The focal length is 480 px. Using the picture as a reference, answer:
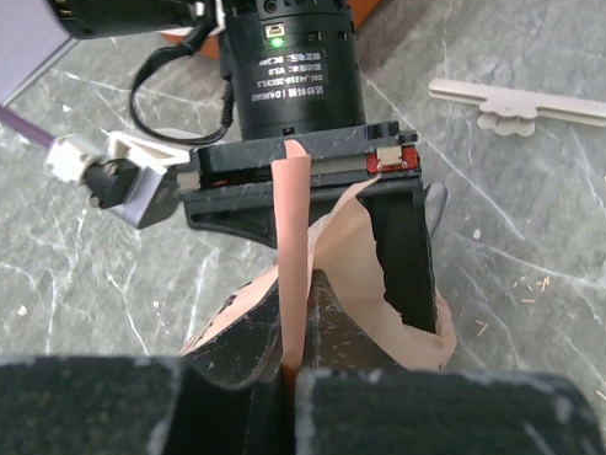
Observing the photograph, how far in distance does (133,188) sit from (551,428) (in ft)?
0.757

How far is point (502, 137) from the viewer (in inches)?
15.21

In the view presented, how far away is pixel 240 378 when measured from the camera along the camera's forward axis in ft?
0.228

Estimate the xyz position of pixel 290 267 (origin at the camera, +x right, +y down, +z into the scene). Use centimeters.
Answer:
(-0.2, 0.8, 9.8)

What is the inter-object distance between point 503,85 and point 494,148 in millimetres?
69

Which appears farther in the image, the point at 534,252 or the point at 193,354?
the point at 534,252

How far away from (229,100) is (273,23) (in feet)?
0.156

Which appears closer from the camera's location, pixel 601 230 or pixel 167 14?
pixel 167 14

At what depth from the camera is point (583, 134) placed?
366 mm

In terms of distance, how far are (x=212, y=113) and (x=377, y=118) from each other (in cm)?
17.6

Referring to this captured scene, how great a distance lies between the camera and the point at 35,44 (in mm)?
651

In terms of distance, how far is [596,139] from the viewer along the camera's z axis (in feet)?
1.185

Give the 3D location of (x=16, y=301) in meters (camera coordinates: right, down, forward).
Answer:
(-0.263, 0.068, 0.452)

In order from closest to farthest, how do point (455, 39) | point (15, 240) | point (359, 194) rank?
point (359, 194) → point (455, 39) → point (15, 240)

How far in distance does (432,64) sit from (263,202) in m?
0.318

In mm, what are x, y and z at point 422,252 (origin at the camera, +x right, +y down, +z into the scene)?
(50, 11, 199)

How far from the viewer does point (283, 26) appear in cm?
18.8

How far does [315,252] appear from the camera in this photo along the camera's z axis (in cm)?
13.6

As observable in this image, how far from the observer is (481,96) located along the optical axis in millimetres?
404

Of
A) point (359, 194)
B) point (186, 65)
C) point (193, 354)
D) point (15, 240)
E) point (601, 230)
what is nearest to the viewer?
point (193, 354)

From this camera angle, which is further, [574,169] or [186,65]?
[186,65]

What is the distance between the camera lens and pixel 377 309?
0.164 m

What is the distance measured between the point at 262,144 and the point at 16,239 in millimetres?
408
